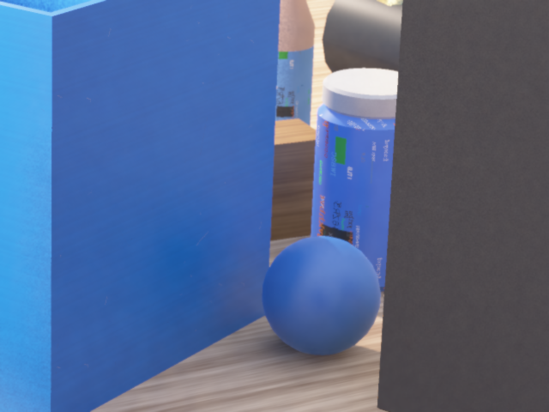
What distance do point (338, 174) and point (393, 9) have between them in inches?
6.85

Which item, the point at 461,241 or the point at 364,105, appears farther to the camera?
the point at 364,105

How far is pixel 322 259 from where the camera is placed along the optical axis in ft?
3.697

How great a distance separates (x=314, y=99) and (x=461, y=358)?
76.5 centimetres

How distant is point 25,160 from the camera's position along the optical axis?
1.012 meters

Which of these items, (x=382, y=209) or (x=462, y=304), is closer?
(x=462, y=304)

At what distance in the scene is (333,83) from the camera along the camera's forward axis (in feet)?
4.011

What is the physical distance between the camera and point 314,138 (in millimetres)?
1317

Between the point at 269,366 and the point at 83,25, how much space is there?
0.244 metres

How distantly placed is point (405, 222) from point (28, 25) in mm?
228

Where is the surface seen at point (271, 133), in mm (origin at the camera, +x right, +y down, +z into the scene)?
(-2, -41, 1169)

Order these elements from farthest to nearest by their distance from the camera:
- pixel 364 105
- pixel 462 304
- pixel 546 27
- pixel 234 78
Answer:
1. pixel 364 105
2. pixel 234 78
3. pixel 462 304
4. pixel 546 27

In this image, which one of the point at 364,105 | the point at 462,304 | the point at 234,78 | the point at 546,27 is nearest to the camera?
the point at 546,27

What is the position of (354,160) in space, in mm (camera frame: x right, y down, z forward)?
(47, -27, 1215)

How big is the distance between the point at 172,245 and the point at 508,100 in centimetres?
32.3

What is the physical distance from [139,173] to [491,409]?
27.3 cm

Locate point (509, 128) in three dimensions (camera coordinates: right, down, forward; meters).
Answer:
(0.096, -0.032, 0.833)

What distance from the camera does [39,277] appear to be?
1027mm

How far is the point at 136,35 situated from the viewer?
1038 mm

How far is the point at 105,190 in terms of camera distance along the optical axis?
3.431 feet

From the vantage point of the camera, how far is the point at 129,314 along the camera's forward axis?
42.84 inches

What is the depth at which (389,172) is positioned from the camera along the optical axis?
1.217 metres

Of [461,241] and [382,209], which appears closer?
[461,241]
